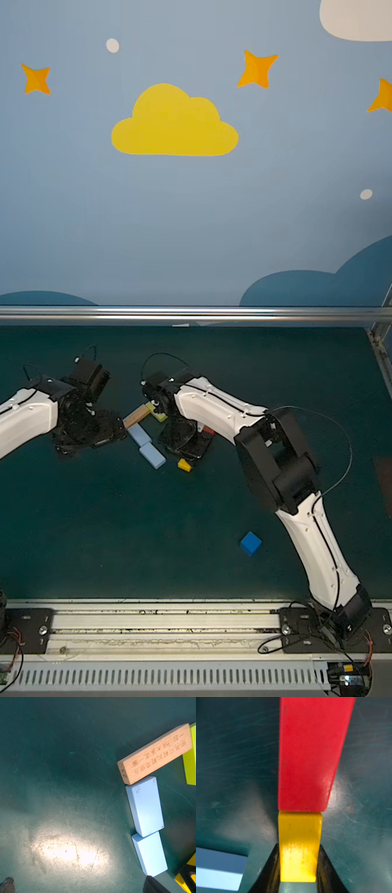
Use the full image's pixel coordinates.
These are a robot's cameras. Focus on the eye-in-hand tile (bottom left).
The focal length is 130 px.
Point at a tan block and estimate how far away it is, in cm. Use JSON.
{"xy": [155, 753], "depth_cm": 13.0}
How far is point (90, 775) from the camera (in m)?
0.139
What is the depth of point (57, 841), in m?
0.153
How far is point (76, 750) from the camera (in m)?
0.130
